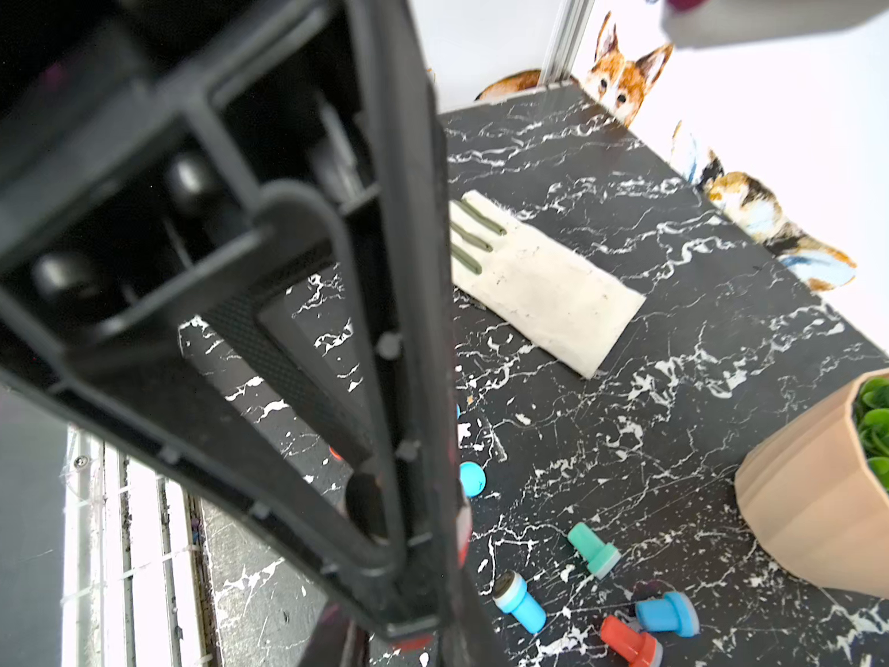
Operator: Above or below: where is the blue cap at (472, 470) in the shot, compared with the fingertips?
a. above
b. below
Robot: a
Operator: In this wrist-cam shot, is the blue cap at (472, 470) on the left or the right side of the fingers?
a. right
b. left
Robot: a
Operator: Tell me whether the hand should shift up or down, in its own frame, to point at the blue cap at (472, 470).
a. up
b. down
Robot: b
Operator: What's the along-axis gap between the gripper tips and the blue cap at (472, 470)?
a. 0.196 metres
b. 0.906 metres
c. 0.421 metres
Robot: a
